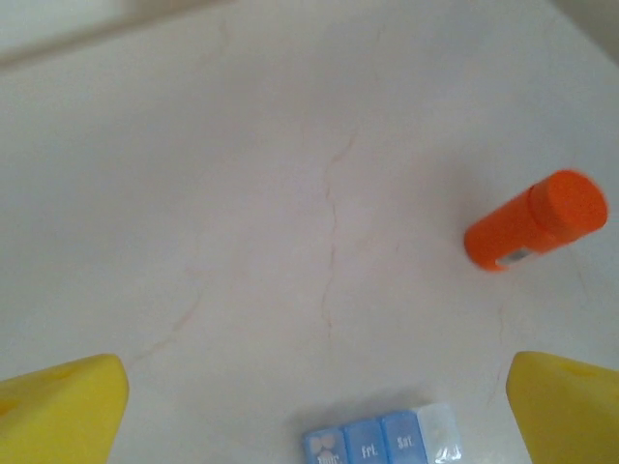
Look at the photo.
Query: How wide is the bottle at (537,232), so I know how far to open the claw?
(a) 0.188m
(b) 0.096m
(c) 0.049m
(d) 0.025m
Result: (c)
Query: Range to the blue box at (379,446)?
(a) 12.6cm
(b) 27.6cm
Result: (b)
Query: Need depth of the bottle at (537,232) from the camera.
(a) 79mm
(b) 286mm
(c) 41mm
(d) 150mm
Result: (b)
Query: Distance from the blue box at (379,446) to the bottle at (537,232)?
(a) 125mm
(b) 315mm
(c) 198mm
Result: (c)
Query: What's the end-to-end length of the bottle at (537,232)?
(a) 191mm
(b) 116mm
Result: (b)
